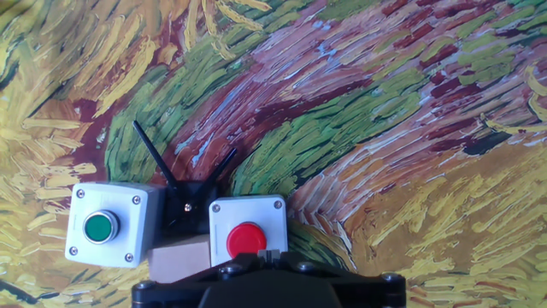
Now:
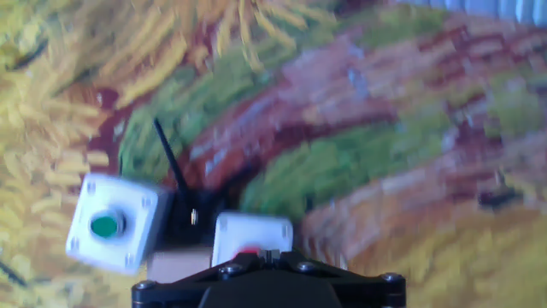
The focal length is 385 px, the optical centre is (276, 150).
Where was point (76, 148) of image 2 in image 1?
[62, 163]
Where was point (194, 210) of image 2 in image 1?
[187, 203]
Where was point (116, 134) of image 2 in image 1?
[99, 143]
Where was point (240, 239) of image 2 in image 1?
[235, 223]
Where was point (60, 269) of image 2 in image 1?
[65, 283]
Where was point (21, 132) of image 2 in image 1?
[6, 155]
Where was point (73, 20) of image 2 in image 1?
[40, 39]
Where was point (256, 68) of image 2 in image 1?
[227, 55]
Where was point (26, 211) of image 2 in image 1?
[23, 232]
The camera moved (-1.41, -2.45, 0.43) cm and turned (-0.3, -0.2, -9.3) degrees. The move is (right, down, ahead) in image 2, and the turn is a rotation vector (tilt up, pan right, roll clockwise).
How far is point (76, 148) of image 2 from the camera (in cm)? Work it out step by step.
Match in image 1: (62, 163)
Lens distortion: small
Corrected for the turn = (62, 163) rotated by (0.3, 0.2, 9.3) degrees = (65, 126)
Disparity in y = 126 - 148 = -22 px
Pixels from centre = 126 - 150 = -24 px
Depth = (focal length * move down - pixels from centre * move ahead) / disparity = (385 * (-2.45) - (-24) * 0.43) / (-22) = (-943.25 - (-10.32)) / (-22) = -932.93 / (-22) = 42.4 cm
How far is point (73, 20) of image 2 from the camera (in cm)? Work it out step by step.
Match in image 1: (40, 39)
Lens distortion: small
Corrected for the turn = (40, 39) rotated by (0.3, 0.2, 9.3) degrees = (63, 0)
Disparity in y = 0 - 20 = -20 px
Pixels from centre = 0 - 150 = -150 px
Depth = (focal length * move down - pixels from centre * move ahead) / disparity = (385 * (-2.45) - (-150) * 0.43) / (-20) = (-943.25 - (-64.5)) / (-20) = -878.75 / (-20) = 43.9 cm
